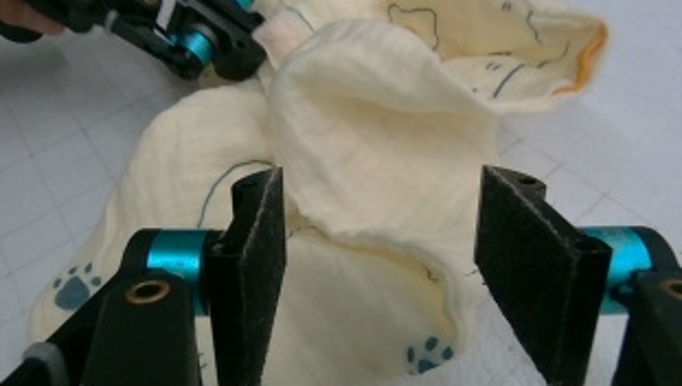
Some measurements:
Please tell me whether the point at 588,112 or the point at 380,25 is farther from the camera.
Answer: the point at 588,112
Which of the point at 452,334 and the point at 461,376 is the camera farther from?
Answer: the point at 461,376
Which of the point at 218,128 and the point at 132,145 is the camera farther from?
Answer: the point at 132,145
